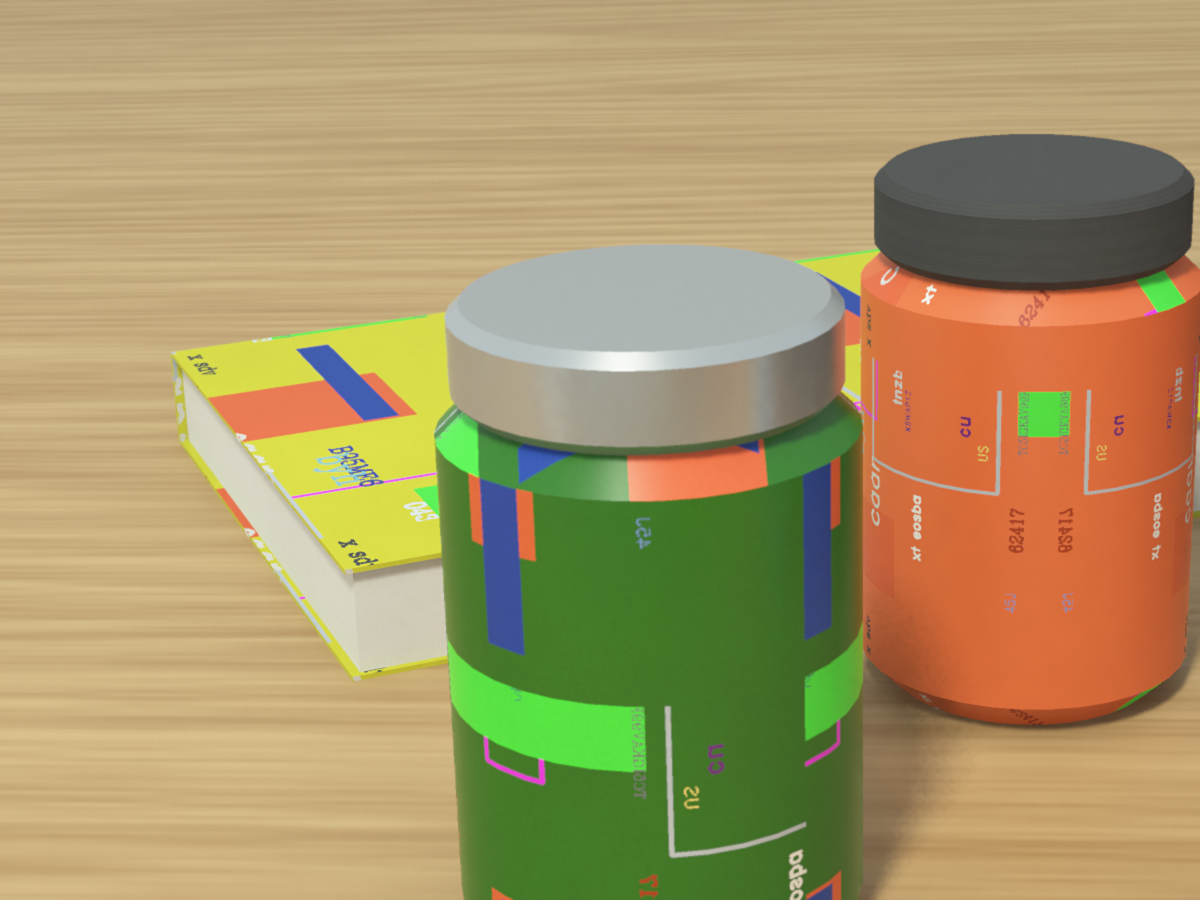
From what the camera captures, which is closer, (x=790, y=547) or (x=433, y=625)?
(x=790, y=547)

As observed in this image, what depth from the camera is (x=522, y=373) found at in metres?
0.35

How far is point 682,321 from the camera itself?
36.0cm

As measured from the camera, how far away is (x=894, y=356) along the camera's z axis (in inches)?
17.71

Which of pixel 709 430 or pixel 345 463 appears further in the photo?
pixel 345 463

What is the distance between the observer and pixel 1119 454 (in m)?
0.44

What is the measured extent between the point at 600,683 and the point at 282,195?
517 mm

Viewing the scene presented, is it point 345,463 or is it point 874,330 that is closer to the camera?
point 874,330

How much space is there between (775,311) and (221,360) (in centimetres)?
27.2

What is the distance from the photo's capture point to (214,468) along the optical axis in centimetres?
59.9

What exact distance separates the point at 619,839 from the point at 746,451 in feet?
0.20

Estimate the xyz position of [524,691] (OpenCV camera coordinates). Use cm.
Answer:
(-1.1, 3.5, 36.7)

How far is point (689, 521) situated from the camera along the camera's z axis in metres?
0.35

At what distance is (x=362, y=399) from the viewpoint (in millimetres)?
578

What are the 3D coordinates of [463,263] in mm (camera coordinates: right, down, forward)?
(-41, -56, 767)

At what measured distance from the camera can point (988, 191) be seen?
440mm

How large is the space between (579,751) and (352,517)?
0.505ft
